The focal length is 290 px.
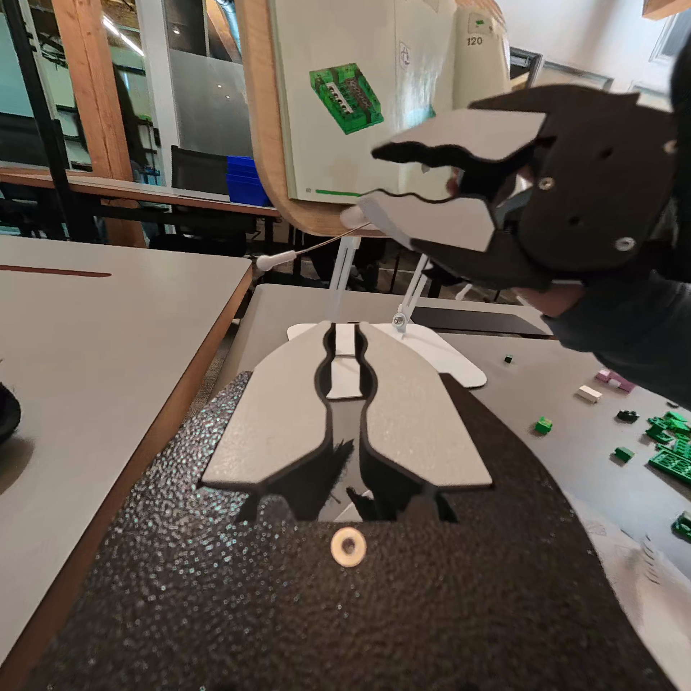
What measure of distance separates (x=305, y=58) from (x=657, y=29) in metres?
5.49

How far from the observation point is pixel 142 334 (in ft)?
0.81

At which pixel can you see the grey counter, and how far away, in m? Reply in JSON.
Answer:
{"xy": [523, 392], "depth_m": 0.338}

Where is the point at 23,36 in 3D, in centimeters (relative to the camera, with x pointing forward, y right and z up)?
(104.3, -115.7, 111.3)

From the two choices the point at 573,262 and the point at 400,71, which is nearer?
the point at 573,262

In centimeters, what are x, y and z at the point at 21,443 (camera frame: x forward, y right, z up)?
(14.2, -15.9, -4.8)

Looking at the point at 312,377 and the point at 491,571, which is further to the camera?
the point at 312,377

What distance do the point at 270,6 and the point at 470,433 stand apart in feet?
0.80

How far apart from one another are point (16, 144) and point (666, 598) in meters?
3.45

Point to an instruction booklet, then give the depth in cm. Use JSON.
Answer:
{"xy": [347, 157], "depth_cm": 20.9}

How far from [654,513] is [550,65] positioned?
4777 mm

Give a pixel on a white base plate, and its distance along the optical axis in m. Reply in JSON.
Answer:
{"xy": [448, 351], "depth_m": 0.399}

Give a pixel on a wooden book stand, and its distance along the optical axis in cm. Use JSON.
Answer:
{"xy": [261, 149], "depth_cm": 17.7}

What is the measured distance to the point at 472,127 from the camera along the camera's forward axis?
0.15 metres

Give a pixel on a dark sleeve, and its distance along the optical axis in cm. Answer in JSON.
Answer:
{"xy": [635, 325], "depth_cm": 15.6}

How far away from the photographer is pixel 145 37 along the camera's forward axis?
2.62m

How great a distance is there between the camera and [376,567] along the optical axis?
0.155 feet

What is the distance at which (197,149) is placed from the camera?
309.9 centimetres

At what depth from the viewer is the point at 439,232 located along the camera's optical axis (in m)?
0.16

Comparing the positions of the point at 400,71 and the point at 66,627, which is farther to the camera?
the point at 400,71

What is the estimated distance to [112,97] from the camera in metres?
1.88

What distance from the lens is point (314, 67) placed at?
0.601 ft
